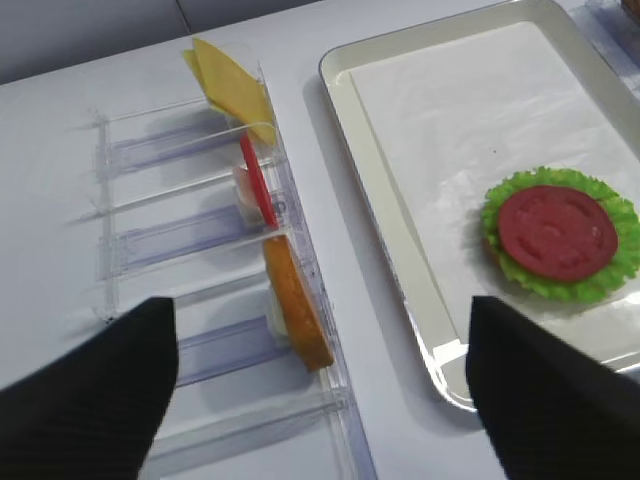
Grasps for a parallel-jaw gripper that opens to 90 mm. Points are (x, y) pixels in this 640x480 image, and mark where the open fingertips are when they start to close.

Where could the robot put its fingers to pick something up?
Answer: [[243, 186], [273, 173]]

